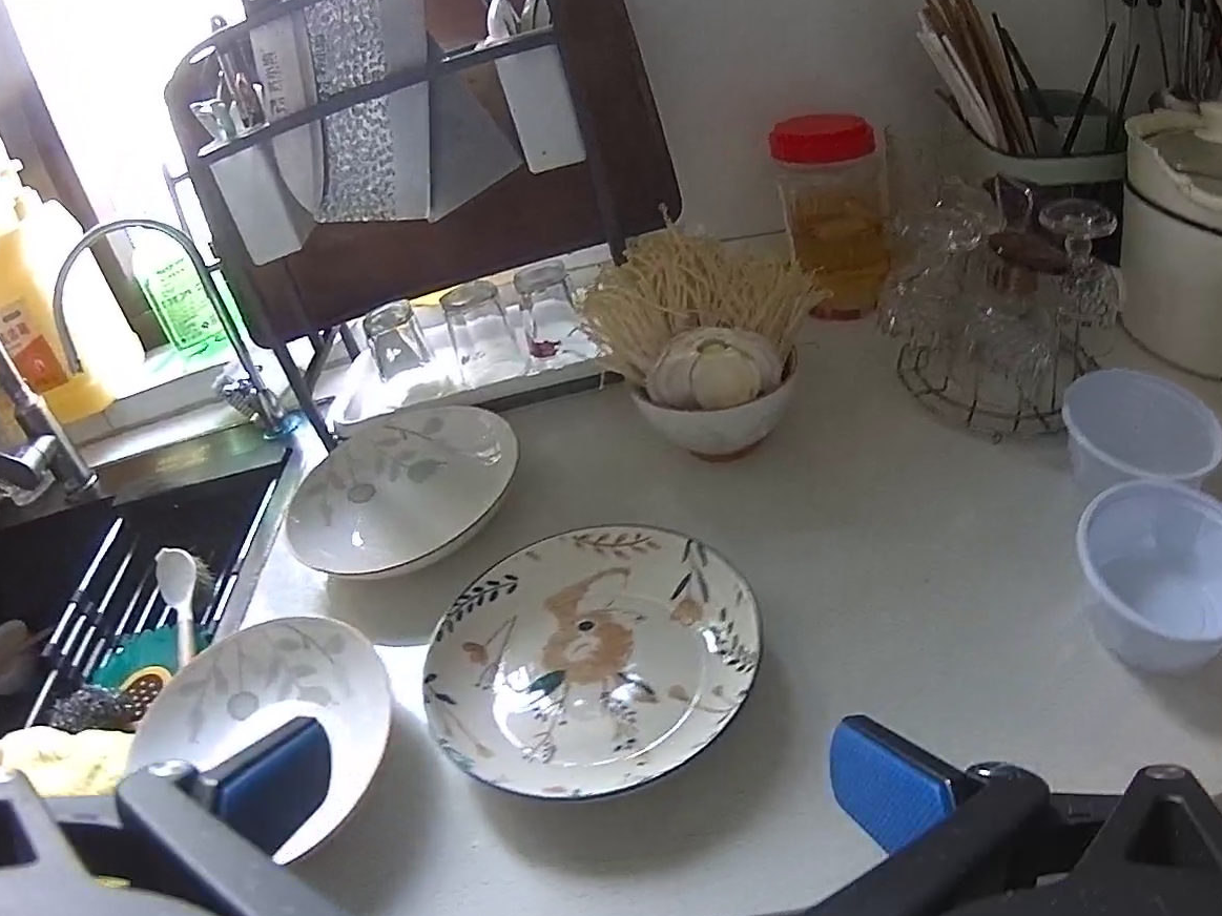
> Which border of the frame, left or right, lies furthest from the red lid?
left
> As a diptych made by cutting this image in two, which panel omits the red lid, left or right?
left
